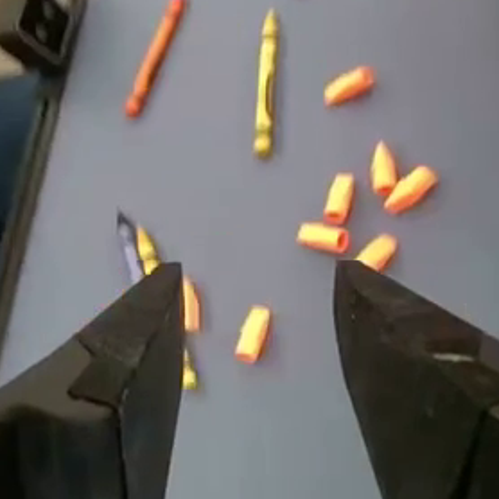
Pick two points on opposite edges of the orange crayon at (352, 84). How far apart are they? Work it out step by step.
Actual size ≈ 2.6 cm
Edge pixels: (326, 98), (373, 75)
Size in the image = √((373 - 326)² + (98 - 75)²) = 52 px
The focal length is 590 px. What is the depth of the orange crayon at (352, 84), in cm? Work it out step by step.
Distance from the camera = focal length × actual size / size in the image = 590 × 2.6 / 52 = 29.5 cm
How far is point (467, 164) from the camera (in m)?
0.264
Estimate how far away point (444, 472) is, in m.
0.067
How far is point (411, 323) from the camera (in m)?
0.077
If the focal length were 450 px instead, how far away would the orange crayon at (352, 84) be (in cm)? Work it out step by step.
Distance from the camera = focal length × actual size / size in the image = 450 × 2.6 / 52 = 22.5 cm
